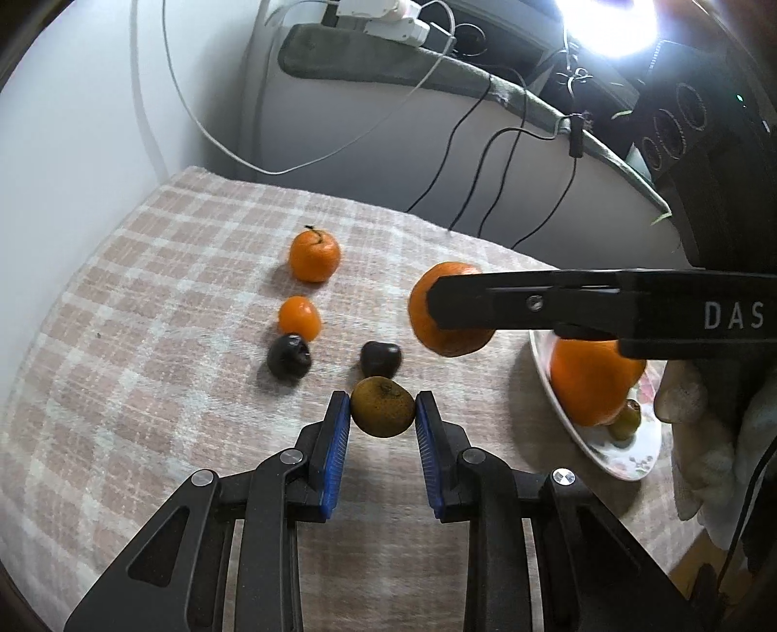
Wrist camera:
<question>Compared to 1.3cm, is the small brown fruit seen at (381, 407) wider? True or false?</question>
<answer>true</answer>
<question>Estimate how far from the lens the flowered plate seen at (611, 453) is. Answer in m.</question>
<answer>0.162m</answer>
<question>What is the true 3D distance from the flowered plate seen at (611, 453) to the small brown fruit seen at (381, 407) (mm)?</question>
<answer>194mm</answer>
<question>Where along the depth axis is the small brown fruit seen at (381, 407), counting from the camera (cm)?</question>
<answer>11.0cm</answer>
